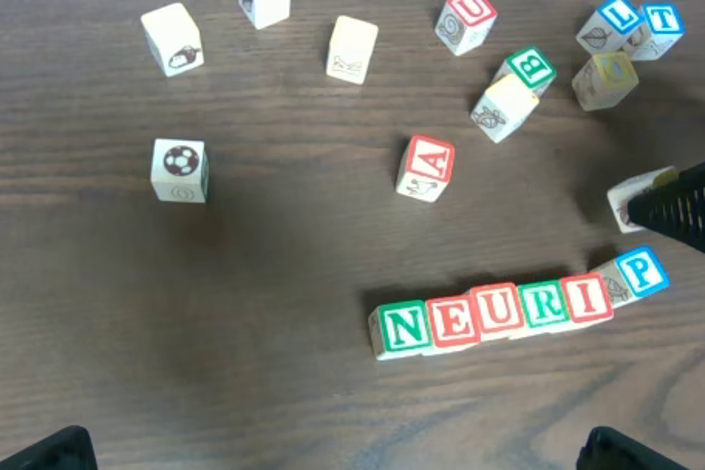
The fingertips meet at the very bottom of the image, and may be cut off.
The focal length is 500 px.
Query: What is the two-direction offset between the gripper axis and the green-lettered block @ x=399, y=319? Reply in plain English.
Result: Aligning the claw with the green-lettered block @ x=399, y=319 in gripper coordinates takes 39 millimetres to the right and 80 millimetres down.
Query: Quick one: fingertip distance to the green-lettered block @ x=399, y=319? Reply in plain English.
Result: The Euclidean distance from the gripper fingertips to the green-lettered block @ x=399, y=319 is 206 millimetres.
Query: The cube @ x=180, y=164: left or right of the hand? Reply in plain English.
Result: To line up with the cube @ x=180, y=164, the gripper must shift left.
